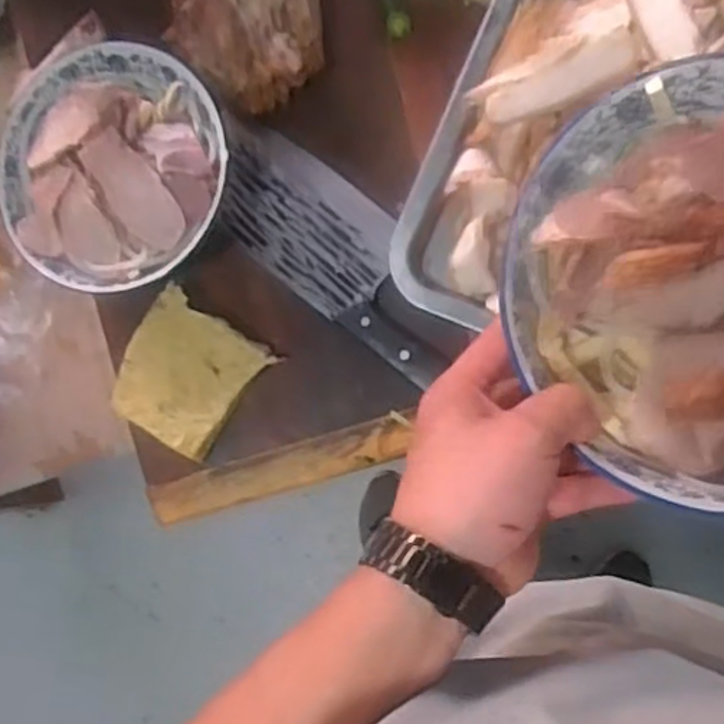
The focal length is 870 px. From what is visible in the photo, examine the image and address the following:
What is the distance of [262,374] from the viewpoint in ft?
2.362

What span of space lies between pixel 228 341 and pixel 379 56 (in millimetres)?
262

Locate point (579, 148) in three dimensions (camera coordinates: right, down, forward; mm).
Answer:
(103, -99, 429)

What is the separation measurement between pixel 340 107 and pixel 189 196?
0.157 meters

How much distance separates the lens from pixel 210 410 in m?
0.706

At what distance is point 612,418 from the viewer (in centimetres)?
42.5

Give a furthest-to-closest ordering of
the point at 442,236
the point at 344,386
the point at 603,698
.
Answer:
the point at 344,386, the point at 442,236, the point at 603,698

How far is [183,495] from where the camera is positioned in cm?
73.7

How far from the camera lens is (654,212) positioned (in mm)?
387

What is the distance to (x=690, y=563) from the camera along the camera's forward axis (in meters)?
1.432

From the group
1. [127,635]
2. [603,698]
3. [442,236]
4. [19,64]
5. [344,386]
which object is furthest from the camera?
[127,635]

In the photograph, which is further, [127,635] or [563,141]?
[127,635]

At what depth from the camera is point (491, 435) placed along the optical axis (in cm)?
35.8

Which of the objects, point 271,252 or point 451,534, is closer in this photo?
point 451,534

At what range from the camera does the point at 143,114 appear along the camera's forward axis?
0.689 m

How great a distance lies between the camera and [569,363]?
0.431 metres

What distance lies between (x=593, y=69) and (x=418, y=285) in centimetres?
15.6

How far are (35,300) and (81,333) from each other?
5.0 cm

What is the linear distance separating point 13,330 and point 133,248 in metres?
0.174

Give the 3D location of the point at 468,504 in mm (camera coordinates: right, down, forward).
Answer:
(44, 59, 353)

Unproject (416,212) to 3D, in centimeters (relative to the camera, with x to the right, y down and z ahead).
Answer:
(3.5, -9.4, 57.2)

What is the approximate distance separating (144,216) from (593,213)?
387 millimetres

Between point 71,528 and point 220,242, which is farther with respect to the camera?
point 71,528
